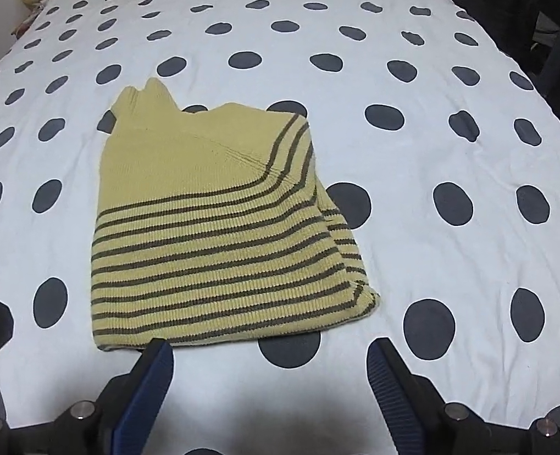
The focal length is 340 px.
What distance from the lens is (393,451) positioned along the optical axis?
0.865 feet

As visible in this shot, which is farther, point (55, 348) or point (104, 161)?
point (104, 161)

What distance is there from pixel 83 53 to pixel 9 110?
228mm

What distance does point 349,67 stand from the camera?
1.761 ft

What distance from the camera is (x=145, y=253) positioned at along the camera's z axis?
31.2cm

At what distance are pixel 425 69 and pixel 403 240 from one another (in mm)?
394

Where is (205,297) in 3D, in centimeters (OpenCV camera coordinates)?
(-6.7, 6.3, 29.6)

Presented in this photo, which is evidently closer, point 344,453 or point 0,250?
point 344,453

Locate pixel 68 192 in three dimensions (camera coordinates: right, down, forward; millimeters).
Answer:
(-297, -55, 409)

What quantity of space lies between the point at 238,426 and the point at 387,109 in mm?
461

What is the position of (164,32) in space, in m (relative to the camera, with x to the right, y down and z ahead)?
(-0.259, -0.455, 0.652)

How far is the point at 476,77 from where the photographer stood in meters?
0.529

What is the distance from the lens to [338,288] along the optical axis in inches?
11.47

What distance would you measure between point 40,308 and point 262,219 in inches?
11.29

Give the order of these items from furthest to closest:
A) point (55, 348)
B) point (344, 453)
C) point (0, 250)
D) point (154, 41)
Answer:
point (154, 41)
point (0, 250)
point (55, 348)
point (344, 453)

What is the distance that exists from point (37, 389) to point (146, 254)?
209 mm

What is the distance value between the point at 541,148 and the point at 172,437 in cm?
66.0

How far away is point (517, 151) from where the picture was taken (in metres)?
0.429

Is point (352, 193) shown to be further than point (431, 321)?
Yes

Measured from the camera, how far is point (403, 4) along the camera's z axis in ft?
2.369

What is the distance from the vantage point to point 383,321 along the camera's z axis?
1.011 feet

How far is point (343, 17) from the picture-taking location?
2.188 ft

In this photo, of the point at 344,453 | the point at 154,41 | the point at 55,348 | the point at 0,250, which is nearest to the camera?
the point at 344,453
